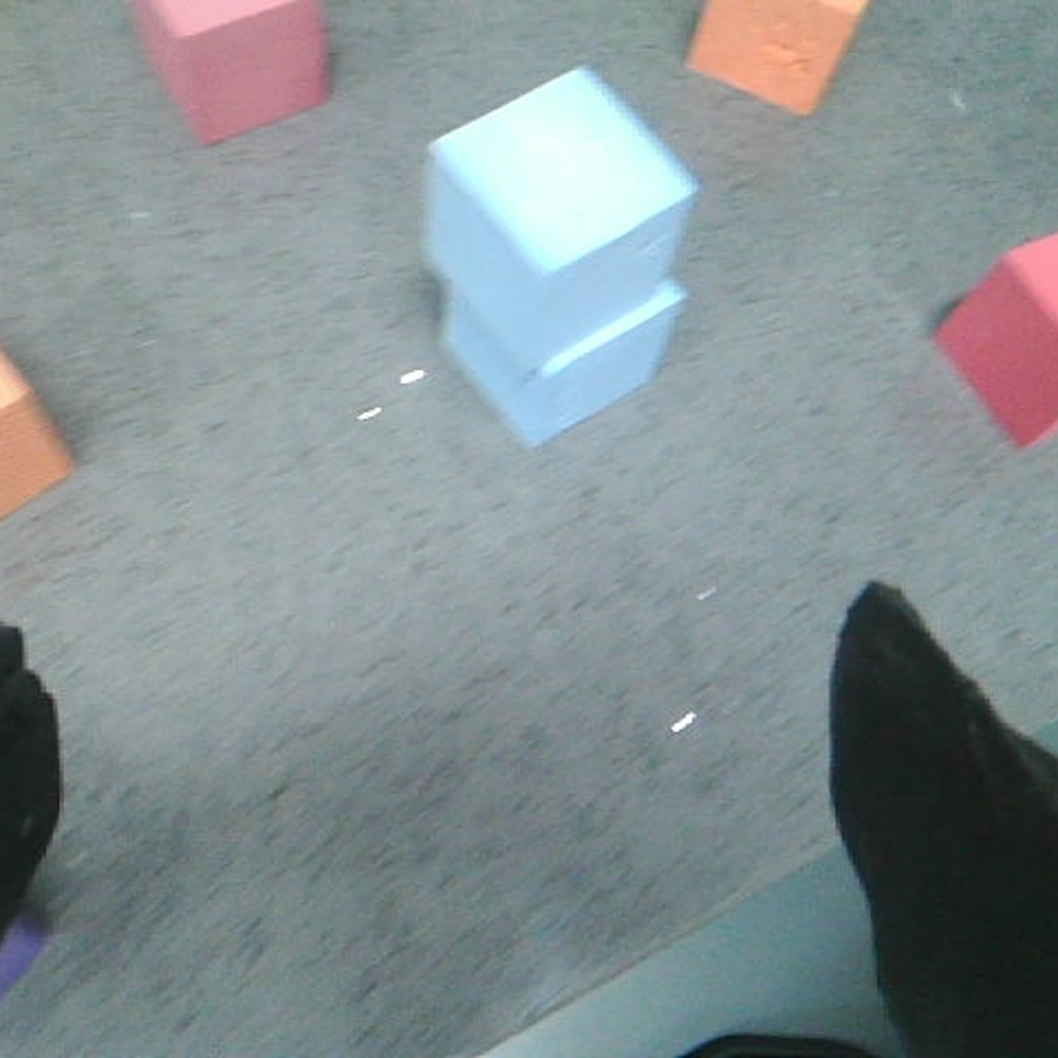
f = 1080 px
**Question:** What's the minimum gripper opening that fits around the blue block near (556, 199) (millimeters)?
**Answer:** 82 mm

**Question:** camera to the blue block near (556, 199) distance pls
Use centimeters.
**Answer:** 32.8 cm

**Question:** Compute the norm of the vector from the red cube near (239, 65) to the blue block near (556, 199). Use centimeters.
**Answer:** 18.6 cm

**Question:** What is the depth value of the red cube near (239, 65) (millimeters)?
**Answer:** 442 mm

